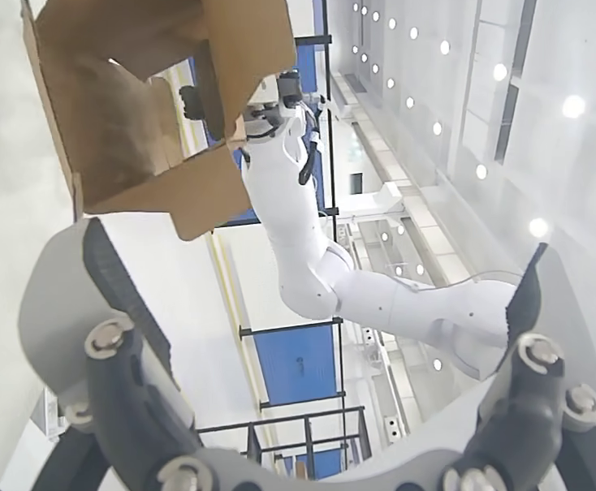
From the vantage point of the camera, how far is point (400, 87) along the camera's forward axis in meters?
6.87

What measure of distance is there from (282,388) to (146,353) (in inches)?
193.26

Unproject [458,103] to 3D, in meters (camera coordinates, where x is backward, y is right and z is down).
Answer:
(-5.660, 2.456, -2.183)

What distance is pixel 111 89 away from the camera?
23.3cm

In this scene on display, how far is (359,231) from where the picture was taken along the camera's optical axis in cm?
657.7

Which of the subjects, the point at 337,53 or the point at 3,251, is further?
the point at 337,53

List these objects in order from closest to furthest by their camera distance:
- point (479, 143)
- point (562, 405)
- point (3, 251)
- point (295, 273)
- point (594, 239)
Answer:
point (562, 405), point (3, 251), point (295, 273), point (594, 239), point (479, 143)

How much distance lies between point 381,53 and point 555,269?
7846 mm

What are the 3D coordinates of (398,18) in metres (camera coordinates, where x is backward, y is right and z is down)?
(-6.478, 1.750, -4.006)

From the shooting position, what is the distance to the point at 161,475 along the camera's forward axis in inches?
2.54

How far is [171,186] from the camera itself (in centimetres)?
17.7

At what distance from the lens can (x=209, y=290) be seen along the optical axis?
11.018ft

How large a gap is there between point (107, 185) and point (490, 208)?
6222mm

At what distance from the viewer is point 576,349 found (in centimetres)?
8.3

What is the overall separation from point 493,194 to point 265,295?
3739 mm

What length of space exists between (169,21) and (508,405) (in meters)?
0.23

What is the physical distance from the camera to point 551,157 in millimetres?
4444

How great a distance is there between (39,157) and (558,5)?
17.978 ft

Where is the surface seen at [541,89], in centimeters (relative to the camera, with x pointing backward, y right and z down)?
(-438.0, 298.2, -191.5)

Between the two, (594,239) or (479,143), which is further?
(479,143)

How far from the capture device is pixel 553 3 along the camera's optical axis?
3.99 meters

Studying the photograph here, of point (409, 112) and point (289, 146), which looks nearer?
point (289, 146)

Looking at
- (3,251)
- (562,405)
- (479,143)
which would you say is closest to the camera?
(562,405)
